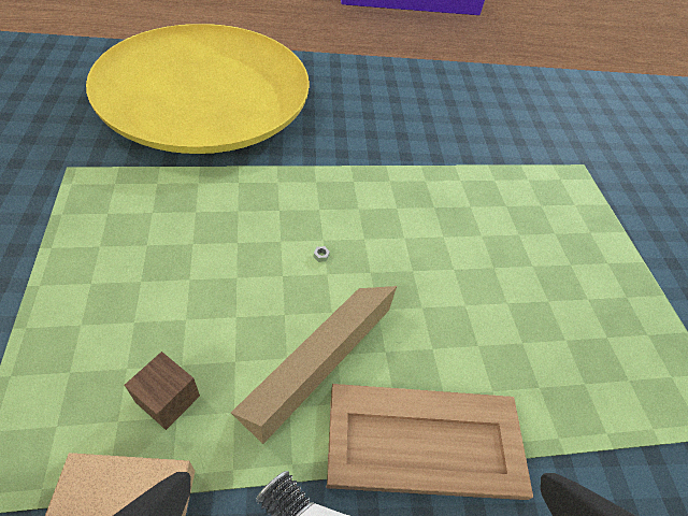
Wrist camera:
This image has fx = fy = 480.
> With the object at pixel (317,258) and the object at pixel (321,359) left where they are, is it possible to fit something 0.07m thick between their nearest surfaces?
no
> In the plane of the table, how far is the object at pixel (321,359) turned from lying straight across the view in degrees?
50 deg
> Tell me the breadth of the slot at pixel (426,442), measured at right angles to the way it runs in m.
0.04m
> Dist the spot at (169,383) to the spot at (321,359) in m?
0.10m
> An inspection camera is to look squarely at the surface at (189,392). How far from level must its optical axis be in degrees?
0 deg
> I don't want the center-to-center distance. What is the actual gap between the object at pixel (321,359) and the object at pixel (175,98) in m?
0.19m
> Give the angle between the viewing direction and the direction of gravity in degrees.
38 deg
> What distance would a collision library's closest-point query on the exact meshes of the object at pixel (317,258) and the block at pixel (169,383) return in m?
0.15m
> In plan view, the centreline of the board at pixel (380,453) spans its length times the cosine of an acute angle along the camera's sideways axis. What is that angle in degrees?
2 deg
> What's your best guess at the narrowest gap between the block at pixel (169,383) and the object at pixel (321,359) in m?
0.03m
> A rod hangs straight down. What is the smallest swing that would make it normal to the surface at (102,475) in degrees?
0 deg
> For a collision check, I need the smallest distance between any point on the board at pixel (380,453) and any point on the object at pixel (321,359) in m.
0.01m
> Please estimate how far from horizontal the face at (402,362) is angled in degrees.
0 deg
